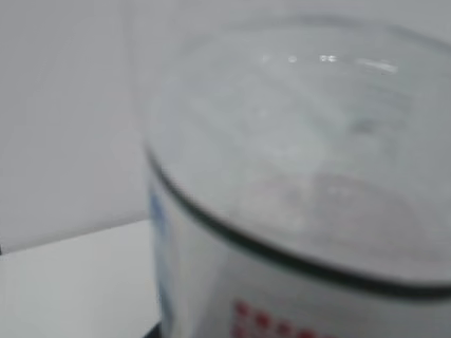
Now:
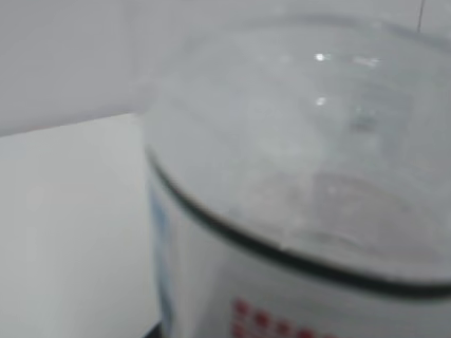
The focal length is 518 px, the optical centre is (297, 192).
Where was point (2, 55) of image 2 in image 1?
[93, 163]
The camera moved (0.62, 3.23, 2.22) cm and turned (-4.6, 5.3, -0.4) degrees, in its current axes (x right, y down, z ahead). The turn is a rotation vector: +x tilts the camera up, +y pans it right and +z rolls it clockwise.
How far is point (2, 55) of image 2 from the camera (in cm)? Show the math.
Match in image 1: (93, 163)
Lens distortion: small
With the camera's turn undone = (93, 163) rotated by (4.6, -5.3, 0.4) degrees = (34, 117)
Disparity in y = 117 − 55 = 62 px
Pixels from centre = 117 − 192 = -75 px
Depth = (focal length × move down − pixels from centre × move ahead) / disparity = (518 × 3.23 − (-75) × 2.22) / 62 = (1673.14 − (-166.5)) / 62 = 1839.64 / 62 = 29.7 cm
